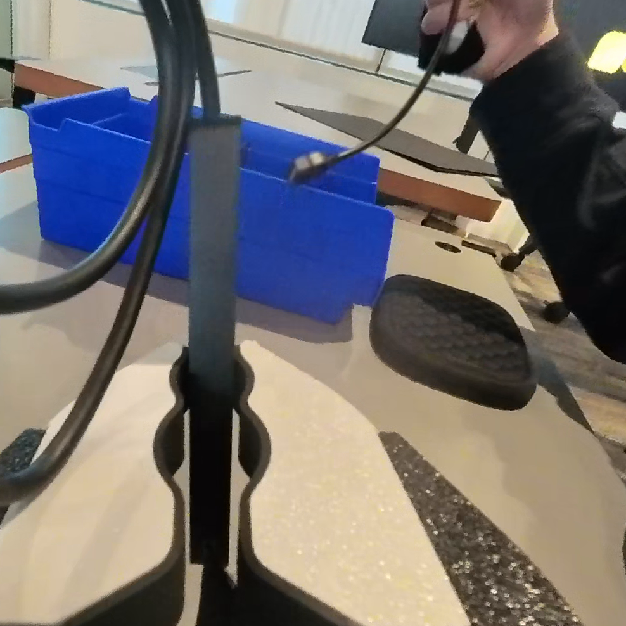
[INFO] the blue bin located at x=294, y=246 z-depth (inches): 16
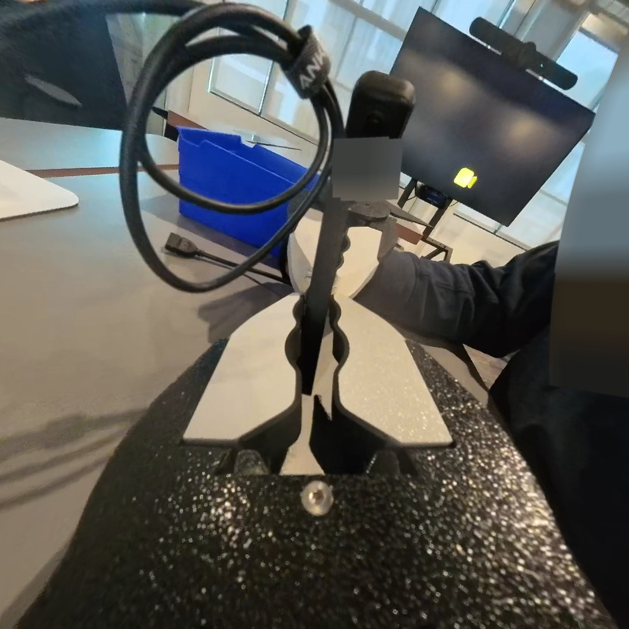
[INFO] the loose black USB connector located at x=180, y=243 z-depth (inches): 11
